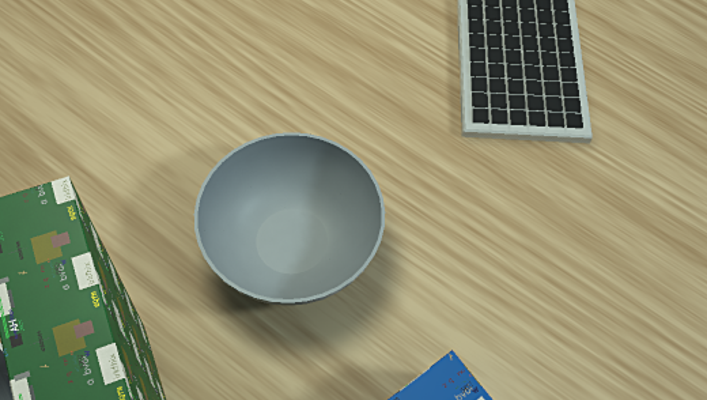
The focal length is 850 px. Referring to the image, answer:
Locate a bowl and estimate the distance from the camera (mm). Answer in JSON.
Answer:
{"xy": [290, 218], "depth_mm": 794}

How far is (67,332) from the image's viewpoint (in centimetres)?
46.6

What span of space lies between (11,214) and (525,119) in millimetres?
510

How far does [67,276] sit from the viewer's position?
48.0cm

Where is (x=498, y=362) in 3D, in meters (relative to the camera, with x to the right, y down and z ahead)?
(0.126, 0.140, 0.742)

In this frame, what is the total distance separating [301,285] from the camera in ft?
2.494

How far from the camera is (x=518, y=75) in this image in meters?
0.865

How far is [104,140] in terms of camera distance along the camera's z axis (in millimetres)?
829

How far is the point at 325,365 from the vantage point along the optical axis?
28.94 inches

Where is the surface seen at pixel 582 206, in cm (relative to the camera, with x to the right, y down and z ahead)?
(22.2, 0.6, 81.6)

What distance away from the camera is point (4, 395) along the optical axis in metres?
0.710

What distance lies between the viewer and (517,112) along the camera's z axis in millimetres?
844
